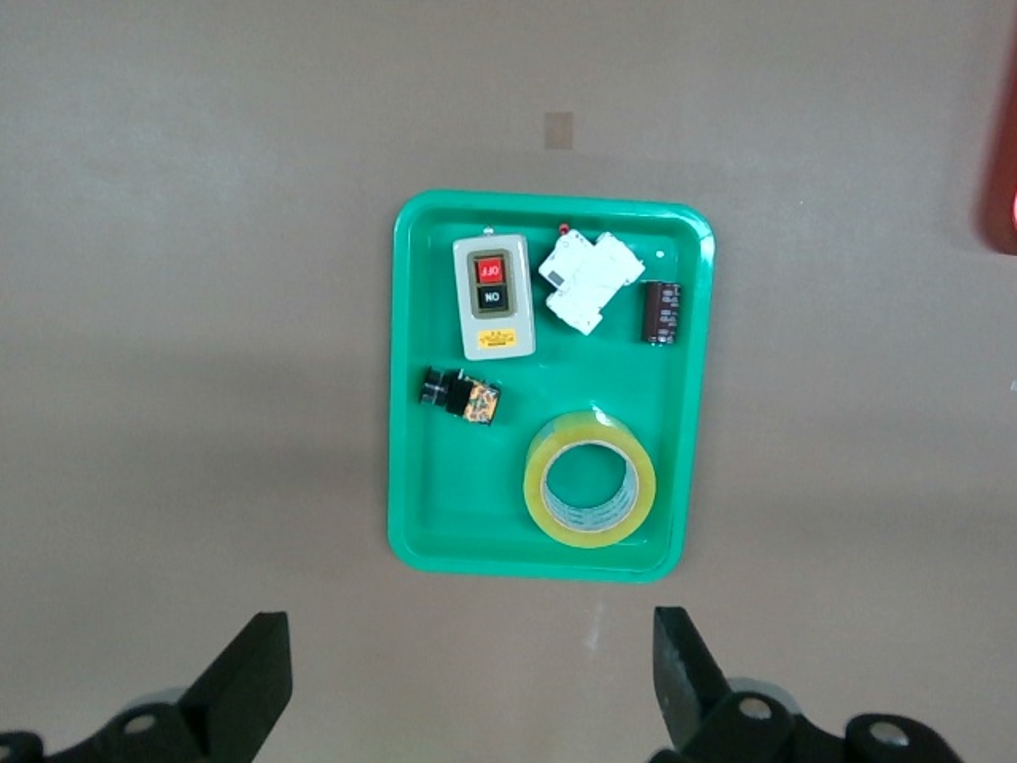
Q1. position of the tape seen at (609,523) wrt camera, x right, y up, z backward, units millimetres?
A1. (82, -116, -526)

